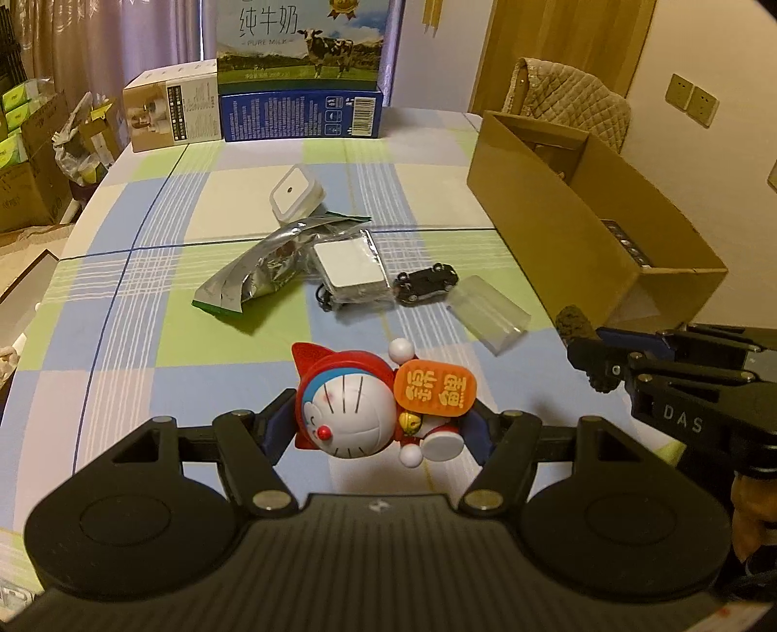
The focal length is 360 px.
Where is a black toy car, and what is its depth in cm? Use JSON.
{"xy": [428, 283], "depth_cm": 36.7}
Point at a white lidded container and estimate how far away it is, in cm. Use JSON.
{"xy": [296, 195], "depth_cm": 40.5}
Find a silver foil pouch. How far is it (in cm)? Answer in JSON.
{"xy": [258, 265], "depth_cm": 31.3}
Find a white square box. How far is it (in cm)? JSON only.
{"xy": [352, 268], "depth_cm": 34.0}
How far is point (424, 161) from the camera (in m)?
0.582
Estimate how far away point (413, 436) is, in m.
0.133
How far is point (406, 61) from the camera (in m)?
1.193
